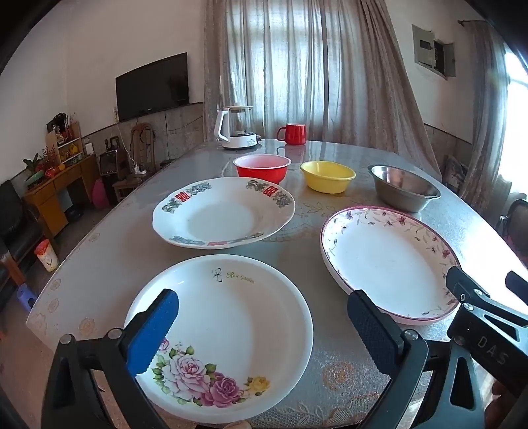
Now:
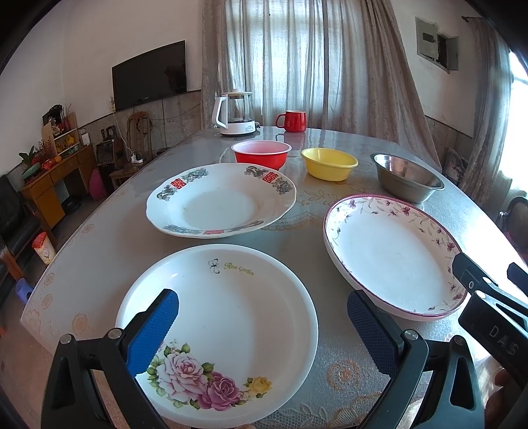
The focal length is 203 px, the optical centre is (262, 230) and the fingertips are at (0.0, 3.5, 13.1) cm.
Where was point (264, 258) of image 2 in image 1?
[264, 268]
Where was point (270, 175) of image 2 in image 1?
[270, 189]
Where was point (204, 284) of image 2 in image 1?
[207, 291]
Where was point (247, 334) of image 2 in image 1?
[248, 337]
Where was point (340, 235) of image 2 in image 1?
[337, 246]
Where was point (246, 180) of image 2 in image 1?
[247, 194]
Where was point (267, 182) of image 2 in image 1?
[267, 196]
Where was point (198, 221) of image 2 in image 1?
[202, 232]
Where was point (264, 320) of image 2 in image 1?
[263, 325]
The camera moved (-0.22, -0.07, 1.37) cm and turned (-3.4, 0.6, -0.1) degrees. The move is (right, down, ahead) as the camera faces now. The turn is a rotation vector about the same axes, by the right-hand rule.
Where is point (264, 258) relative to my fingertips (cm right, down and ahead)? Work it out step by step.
Same point in image 1: (264, 268)
Lens distortion: small
Without the rotation = (264, 268) rotated by (3.4, -0.6, 0.1) degrees = (262, 256)
Parallax in x = 262 - 264 = -2 px, too small to triangulate
Depth by eye ~ 17.1 cm
Right of the camera = (x - centre x) * depth / focal length = (264 - 262) * 17.1 / 203 = 0.2 cm
Down from the camera = (y - centre y) * depth / focal length = (258 - 230) * 17.1 / 203 = 2.4 cm
Offset = (right, down, depth) - fingertips = (0.2, 2.4, 17.1) - (0.0, 3.5, 13.1) = (0.2, -1.1, 4.0) cm
Between the fingers? no
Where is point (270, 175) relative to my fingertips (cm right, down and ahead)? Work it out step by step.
Same point in image 1: (270, 189)
Lens distortion: small
Without the rotation = (270, 189) rotated by (3.4, -0.6, 0.1) degrees = (268, 176)
Parallax in x = 268 - 270 = -2 px, too small to triangulate
Depth by eye ~ 30.3 cm
Right of the camera ~ 1.2 cm
Down from the camera ~ -8.4 cm
Offset = (right, down, depth) - fingertips = (1.2, -8.4, 30.3) - (0.0, 3.5, 13.1) = (1.2, -11.9, 17.2) cm
Between the fingers? no
